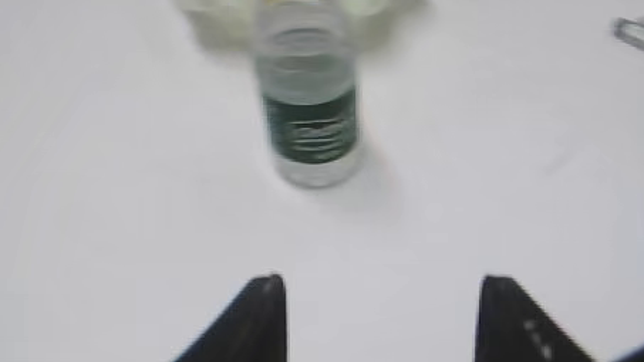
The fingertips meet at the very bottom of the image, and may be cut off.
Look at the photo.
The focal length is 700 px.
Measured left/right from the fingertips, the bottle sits 33 mm to the left.
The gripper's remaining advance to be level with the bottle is 266 mm.
